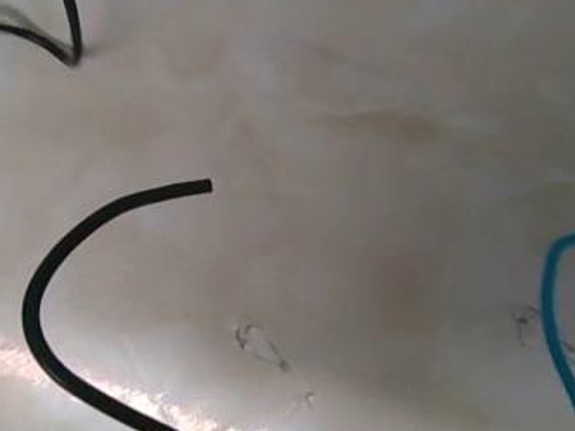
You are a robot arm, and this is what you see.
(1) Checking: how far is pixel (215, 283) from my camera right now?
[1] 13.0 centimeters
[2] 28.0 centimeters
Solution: 1
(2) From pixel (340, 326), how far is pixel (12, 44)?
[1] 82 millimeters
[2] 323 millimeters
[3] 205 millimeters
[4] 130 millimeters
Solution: 1
